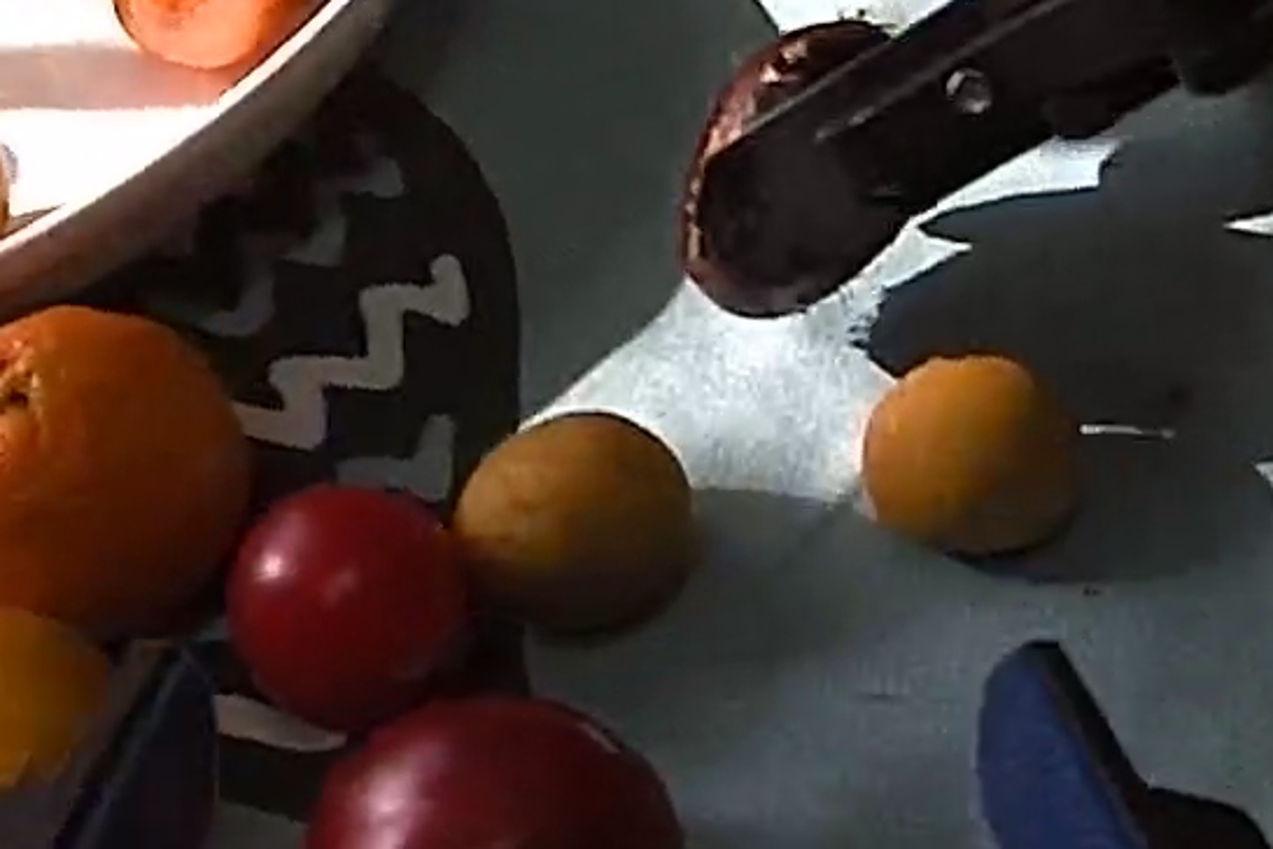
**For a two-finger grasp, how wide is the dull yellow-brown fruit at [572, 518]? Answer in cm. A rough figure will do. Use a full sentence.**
From the image, the width of the dull yellow-brown fruit at [572, 518] is estimated at 3 centimetres.

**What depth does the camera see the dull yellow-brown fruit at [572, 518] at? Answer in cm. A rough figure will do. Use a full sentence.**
The camera is separated from the dull yellow-brown fruit at [572, 518] by 17 centimetres.

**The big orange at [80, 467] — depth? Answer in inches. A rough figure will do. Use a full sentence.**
The camera is separated from the big orange at [80, 467] by 7 inches.

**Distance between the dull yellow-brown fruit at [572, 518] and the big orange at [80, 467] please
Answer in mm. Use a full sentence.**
A string stretched from the dull yellow-brown fruit at [572, 518] to the big orange at [80, 467] would measure 62 millimetres.

